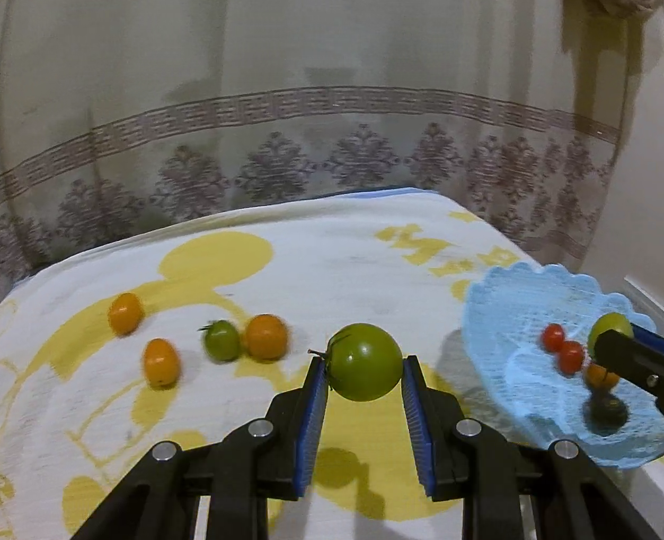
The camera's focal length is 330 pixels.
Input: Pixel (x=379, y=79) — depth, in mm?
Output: 493mm
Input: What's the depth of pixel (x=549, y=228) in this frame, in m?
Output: 0.864m
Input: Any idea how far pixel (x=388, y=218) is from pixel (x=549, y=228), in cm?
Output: 74.3cm
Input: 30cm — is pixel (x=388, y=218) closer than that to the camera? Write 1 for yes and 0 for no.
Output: 0
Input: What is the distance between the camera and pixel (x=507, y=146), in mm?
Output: 566mm
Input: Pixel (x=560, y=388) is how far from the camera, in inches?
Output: 8.2in
